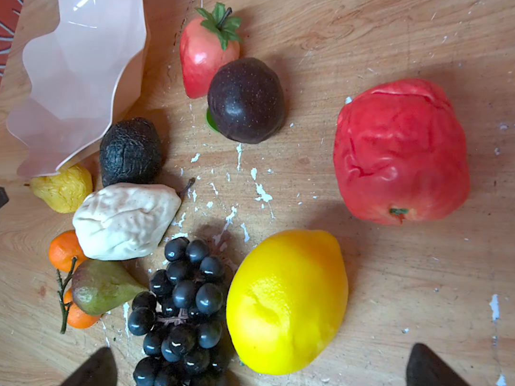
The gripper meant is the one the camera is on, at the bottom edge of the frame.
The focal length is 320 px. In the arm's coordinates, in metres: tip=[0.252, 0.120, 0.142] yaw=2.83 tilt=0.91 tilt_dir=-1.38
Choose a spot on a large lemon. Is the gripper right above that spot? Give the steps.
Large lemon: at (290, 289)
Going straight down, the gripper lands at: (375, 324)
Error right in the image ≈ -0.029 m
Error up in the image ≈ 0.019 m
Image right, in the arm's axes = (cos(yaw), sin(yaw)) = (cos(2.83), sin(2.83)) = (-0.952, 0.307)
Image up, in the arm's axes = (-sin(yaw), cos(yaw)) = (-0.307, -0.952)
Move = error right × image right + error up × image up = -0.029 × (-0.952, 0.307) + 0.019 × (-0.307, -0.952) = (0.022, -0.027) m
Goal = tip + move = (0.252, 0.120) + (0.022, -0.027) = (0.274, 0.093) m
Distance to move = √(0.022² + (-0.027)²) = 0.035 m
Lined up (within 0.02 m)? 0.035 ≥ 0.02, so no
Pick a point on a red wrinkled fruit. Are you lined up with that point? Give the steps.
Red wrinkled fruit: at (398, 142)
Going straight down, the gripper lands at: (375, 324)
Error right in the image ≈ 0.036 m
Error up in the image ≈ 0.082 m
Image right, in the arm's axes = (cos(yaw), sin(yaw)) = (cos(2.83), sin(2.83)) = (-0.952, 0.307)
Image up, in the arm's axes = (-sin(yaw), cos(yaw)) = (-0.307, -0.952)
Move = error right × image right + error up × image up = 0.036 × (-0.952, 0.307) + 0.082 × (-0.307, -0.952) = (-0.059, -0.067) m
Goal = tip + move = (0.252, 0.120) + (-0.059, -0.067) = (0.193, 0.053) m
Distance to move = √((-0.059)² + (-0.067)²) = 0.089 m
Lined up (within 0.02 m)? 0.089 ≥ 0.02, so no
